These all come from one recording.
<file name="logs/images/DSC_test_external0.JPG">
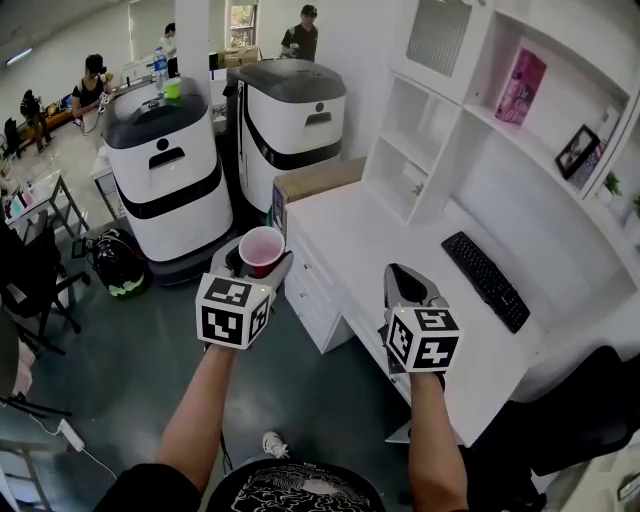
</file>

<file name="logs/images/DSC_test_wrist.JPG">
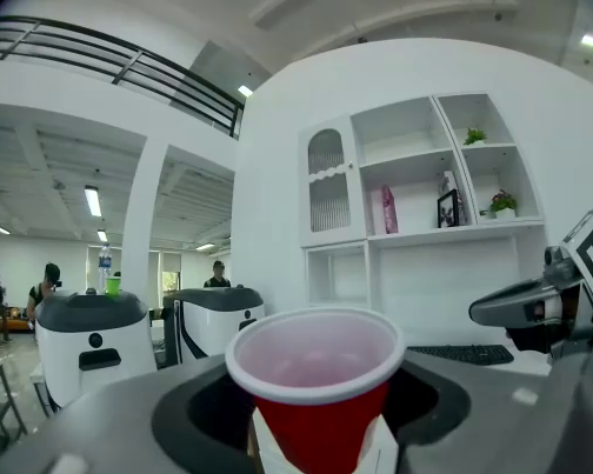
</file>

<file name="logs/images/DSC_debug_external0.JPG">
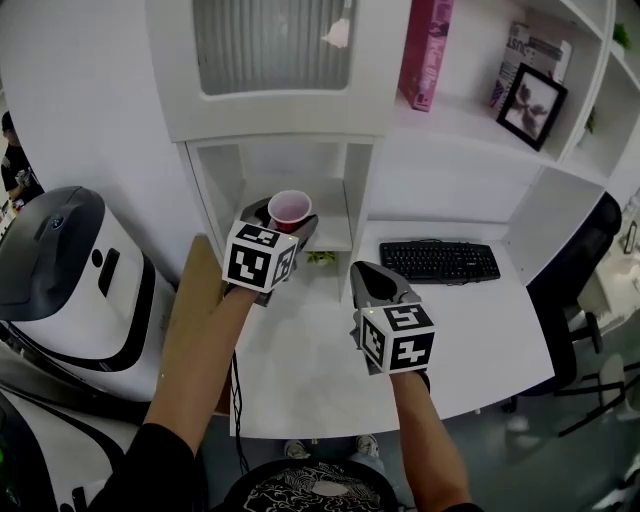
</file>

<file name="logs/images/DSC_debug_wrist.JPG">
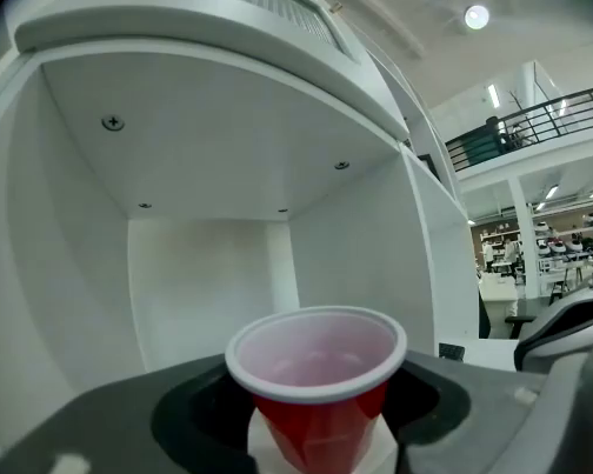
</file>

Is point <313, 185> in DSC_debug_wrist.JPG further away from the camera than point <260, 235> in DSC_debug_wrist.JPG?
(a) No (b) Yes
a
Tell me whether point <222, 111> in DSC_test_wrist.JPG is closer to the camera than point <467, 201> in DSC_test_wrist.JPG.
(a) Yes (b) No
b
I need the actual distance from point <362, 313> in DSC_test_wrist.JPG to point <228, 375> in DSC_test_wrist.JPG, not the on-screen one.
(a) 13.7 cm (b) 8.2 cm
b
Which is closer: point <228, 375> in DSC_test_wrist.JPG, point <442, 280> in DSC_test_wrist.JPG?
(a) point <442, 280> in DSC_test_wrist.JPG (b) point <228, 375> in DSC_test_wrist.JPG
b
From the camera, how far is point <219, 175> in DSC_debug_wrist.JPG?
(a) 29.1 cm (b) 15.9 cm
b
